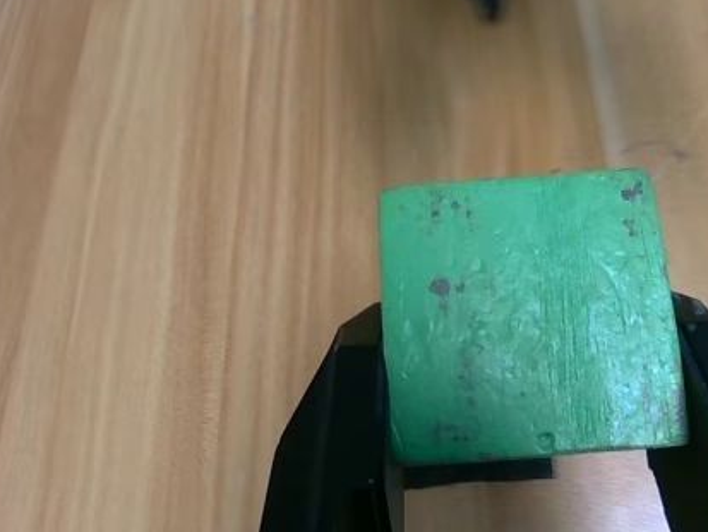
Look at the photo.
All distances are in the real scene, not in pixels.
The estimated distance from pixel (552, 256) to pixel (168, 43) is 24.3 cm.
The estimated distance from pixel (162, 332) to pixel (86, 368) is 2.8 cm.
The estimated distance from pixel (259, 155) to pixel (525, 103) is 10.2 cm.
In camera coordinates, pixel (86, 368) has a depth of 24.2 cm.
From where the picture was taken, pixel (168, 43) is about 30.0 cm away.
